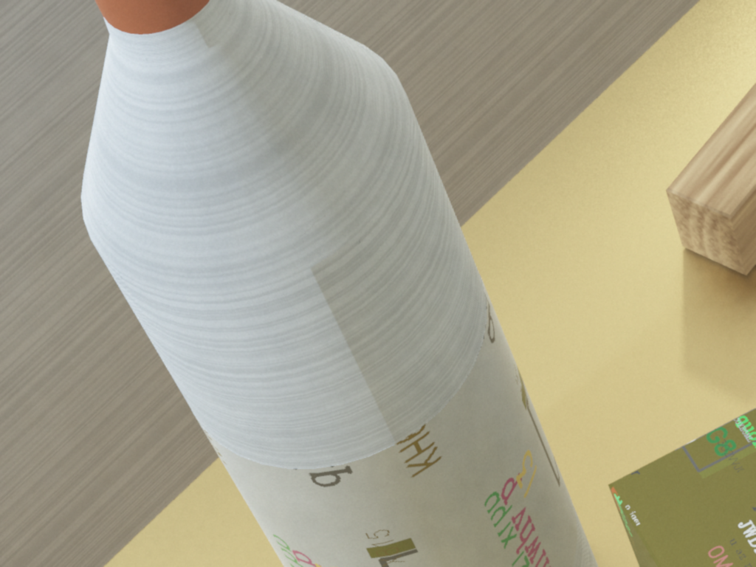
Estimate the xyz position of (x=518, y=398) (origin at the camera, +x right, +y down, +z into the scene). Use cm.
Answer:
(4.0, 3.3, 70.7)

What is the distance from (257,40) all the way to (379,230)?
2.27 inches

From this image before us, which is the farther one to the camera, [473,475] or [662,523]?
[473,475]

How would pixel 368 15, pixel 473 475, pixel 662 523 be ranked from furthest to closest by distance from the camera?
pixel 368 15, pixel 473 475, pixel 662 523

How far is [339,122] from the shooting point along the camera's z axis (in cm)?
60.4

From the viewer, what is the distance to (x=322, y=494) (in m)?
0.675

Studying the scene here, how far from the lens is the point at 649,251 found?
87.8cm

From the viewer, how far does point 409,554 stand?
2.297 feet

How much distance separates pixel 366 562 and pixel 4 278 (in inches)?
17.50

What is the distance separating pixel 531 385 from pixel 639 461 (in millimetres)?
52

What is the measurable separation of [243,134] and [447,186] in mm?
706

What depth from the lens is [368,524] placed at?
0.686 meters

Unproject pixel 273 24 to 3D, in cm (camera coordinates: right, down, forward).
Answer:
(-2.5, -6.2, 59.7)

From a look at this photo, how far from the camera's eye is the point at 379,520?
685 millimetres

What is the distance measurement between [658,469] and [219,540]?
0.249 meters

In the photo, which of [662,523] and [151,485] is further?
[151,485]

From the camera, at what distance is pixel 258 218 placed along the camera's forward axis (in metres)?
0.598

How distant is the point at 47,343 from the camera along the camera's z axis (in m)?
1.146

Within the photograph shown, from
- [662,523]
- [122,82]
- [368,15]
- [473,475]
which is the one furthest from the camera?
[368,15]

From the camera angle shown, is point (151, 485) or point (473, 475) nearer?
point (473, 475)

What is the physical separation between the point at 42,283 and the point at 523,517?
1.487ft

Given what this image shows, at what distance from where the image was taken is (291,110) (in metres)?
0.595

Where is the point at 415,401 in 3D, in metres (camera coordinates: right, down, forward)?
(0.010, 0.031, 0.656)
